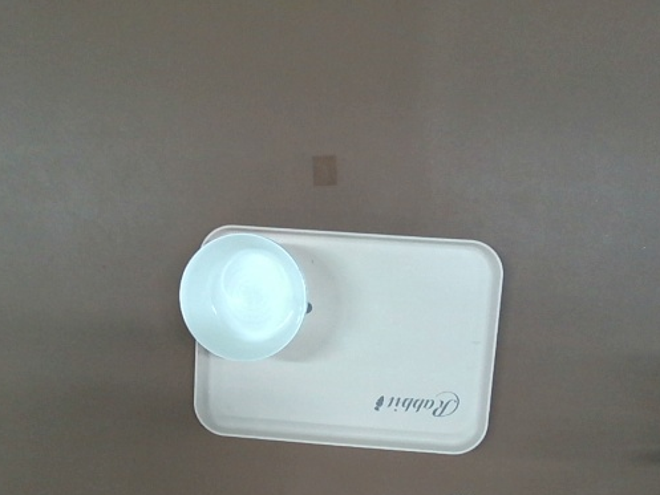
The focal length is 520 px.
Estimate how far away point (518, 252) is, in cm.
51.4
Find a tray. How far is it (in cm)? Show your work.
Pixel: (387, 366)
Endpoints: (339, 445), (355, 233)
Apparent span = √((355 - 339)² + (445 - 233)²) = 213 px
Real span ≈ 22.1 cm
Distance = focal length × real span / apparent span = 520 × 22.1 / 213 = 54.0 cm
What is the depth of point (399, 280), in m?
0.521
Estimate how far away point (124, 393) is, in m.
0.550
